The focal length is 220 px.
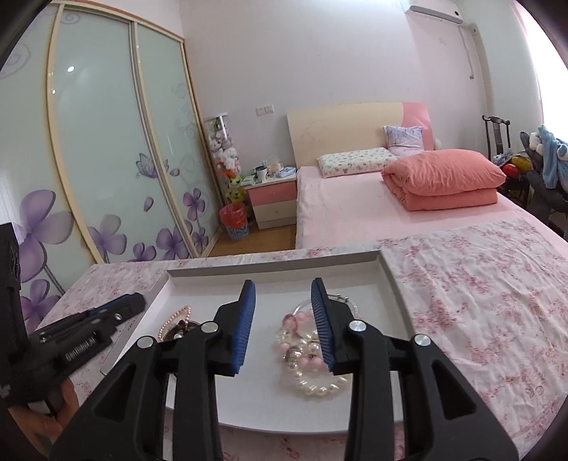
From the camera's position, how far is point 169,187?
143.6 centimetres

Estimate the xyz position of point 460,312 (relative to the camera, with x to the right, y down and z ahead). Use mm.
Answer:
(197, 92, 172)

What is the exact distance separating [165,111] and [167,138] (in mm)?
248

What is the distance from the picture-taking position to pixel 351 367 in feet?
0.206

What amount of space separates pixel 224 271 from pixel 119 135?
50.99 inches

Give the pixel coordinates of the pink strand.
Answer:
(174, 319)

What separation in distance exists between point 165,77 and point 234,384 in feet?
6.960

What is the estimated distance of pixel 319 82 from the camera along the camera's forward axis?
1.722m

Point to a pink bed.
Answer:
(373,209)

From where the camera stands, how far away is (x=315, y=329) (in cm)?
21.5

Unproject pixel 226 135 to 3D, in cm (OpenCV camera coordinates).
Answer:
(-53.4, -88.4, 187.3)

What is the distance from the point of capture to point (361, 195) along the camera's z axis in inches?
49.19

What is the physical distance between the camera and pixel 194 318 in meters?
0.258

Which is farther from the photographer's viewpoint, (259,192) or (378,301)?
(259,192)

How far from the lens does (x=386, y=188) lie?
1.283 meters

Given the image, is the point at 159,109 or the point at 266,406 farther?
the point at 159,109

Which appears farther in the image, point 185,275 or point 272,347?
point 185,275

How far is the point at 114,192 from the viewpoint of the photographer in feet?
3.099

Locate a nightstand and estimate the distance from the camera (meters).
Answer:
(273, 202), 1.958 meters

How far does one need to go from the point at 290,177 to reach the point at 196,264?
158.3 cm
